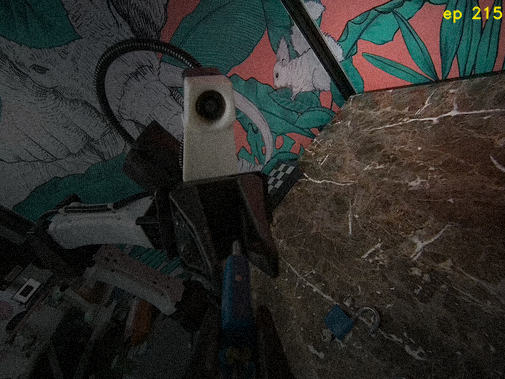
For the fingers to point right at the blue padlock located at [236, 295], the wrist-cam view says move up.
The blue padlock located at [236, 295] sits 3.2 in from the camera.
